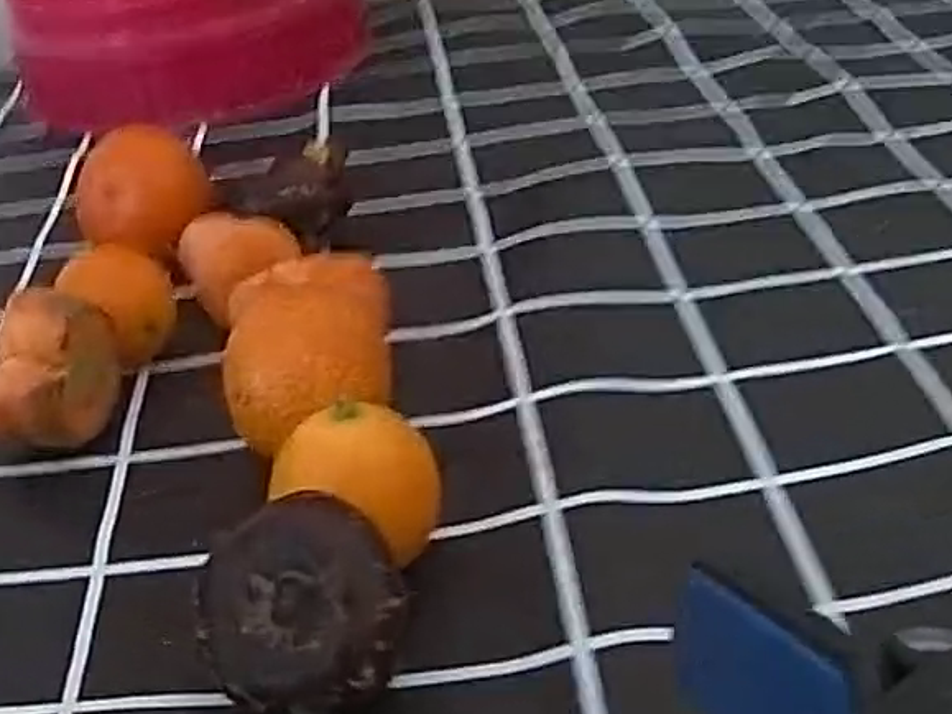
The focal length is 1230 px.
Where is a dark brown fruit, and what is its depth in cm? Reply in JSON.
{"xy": [300, 598], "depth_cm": 18.8}
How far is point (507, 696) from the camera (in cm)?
19.1
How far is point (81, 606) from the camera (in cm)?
22.9
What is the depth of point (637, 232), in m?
0.32
